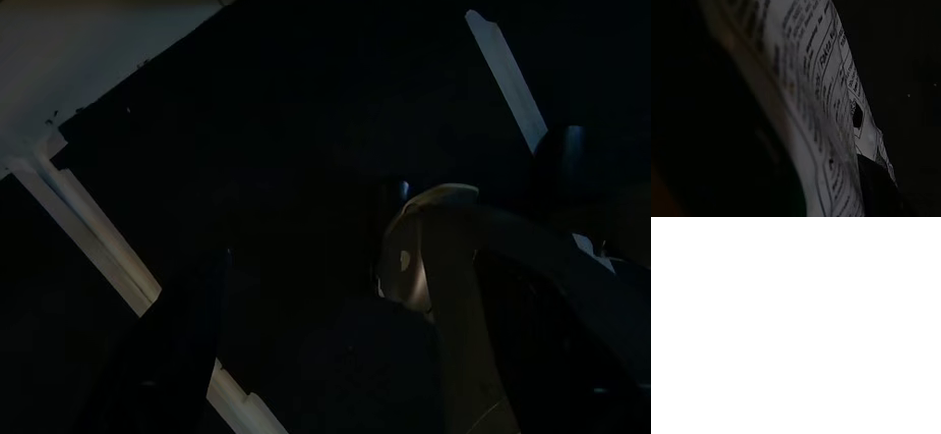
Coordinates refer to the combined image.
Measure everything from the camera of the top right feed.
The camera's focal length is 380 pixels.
Operator: So how far away from us is point column 758, row 35 in this picture? Round it. Write numbers in words.
Robot: Five centimetres
Operator: What's the distance to point column 796, row 97 from the camera position? Round it. Write numbers in words.
Robot: Six centimetres
Operator: Checking: how far is point column 809, row 147 from my camera right now? Round it. Write numbers in words.
Robot: Six centimetres
Operator: Need depth of point column 749, row 0 from the camera. Round it. Write numbers in words.
Robot: Five centimetres
